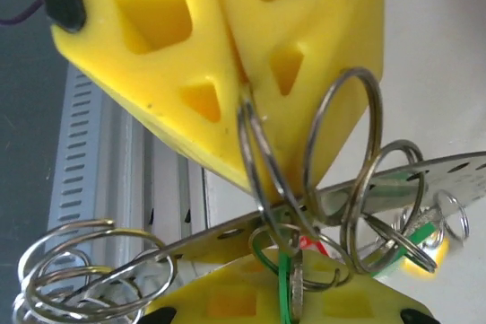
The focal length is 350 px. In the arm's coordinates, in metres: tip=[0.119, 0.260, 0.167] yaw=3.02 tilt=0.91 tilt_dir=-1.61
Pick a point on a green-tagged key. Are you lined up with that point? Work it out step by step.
Green-tagged key: pixel (285, 286)
Spot straight below the gripper: (311, 292)
Error right in the picture ≈ 0.002 m
Error up in the picture ≈ -0.006 m
Picture right, in the arm's axes = (cos(yaw), sin(yaw)) = (cos(3.02), sin(3.02)) = (-0.993, 0.121)
Picture up, in the arm's axes = (-sin(yaw), cos(yaw)) = (-0.121, -0.993)
Move = error right * picture right + error up * picture up = 0.002 * (-0.993, 0.121) + (-0.006) * (-0.121, -0.993) = (-0.001, 0.006) m
New position = tip + move = (0.119, 0.260) + (-0.001, 0.006) = (0.118, 0.266) m
Length of the move = sqrt((-0.001)^2 + 0.006^2) = 0.006 m
Lined up (within 0.02 m)? 0.006 < 0.02, so yes
